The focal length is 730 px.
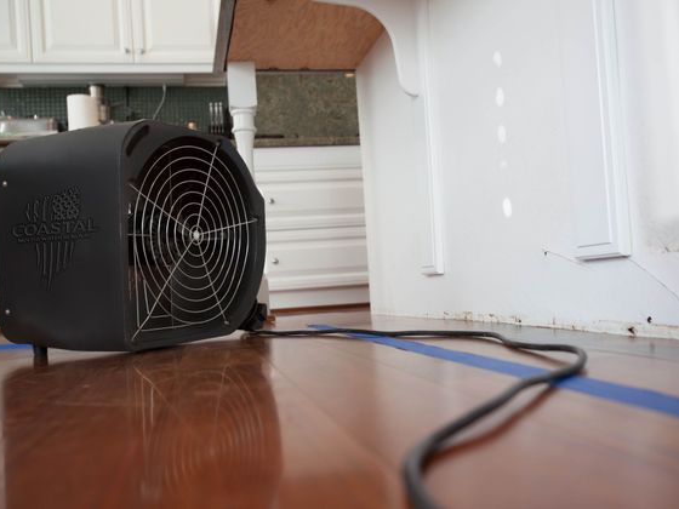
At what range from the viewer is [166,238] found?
4.01 feet

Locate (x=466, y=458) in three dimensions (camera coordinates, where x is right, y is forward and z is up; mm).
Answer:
(63, 363, -101)

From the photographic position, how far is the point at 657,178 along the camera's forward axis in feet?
2.85

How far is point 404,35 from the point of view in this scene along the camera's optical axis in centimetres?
171

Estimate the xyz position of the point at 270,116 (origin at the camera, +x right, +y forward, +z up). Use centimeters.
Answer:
(-38, 404, 76)

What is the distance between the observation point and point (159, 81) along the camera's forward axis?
4015mm

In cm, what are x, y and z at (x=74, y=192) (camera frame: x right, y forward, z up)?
(-40, 111, 9)

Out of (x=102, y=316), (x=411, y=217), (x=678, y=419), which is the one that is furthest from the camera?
(x=411, y=217)

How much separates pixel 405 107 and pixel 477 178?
21.5 inches

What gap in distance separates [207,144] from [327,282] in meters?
2.18

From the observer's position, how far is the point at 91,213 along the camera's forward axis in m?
1.09

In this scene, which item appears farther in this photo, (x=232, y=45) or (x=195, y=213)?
(x=232, y=45)

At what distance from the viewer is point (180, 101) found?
412 centimetres

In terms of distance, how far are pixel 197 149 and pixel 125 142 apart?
21 centimetres

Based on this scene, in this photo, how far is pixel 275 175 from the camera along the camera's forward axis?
3.37 meters

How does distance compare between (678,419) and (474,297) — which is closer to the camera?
(678,419)

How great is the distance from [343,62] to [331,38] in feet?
0.97

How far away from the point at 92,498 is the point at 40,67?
3808 mm

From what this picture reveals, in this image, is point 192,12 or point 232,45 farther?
point 192,12

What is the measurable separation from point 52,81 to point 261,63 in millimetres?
2137

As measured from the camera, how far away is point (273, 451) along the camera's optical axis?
414 mm

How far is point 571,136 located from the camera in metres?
1.03

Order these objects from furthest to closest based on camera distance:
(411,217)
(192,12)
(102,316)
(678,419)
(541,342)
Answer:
1. (192,12)
2. (411,217)
3. (102,316)
4. (541,342)
5. (678,419)
